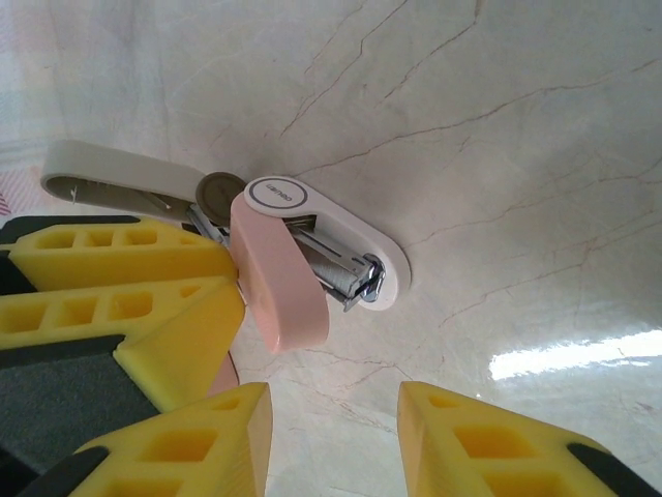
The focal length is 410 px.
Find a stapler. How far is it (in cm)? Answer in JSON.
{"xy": [277, 285], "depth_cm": 11.2}
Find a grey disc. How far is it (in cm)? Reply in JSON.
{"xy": [218, 191], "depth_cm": 17.1}
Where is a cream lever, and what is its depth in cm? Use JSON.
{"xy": [104, 171], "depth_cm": 15.0}
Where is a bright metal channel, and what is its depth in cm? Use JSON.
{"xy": [347, 271], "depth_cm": 13.3}
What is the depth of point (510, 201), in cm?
10.4
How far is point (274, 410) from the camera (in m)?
0.248
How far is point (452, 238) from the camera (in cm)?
12.0
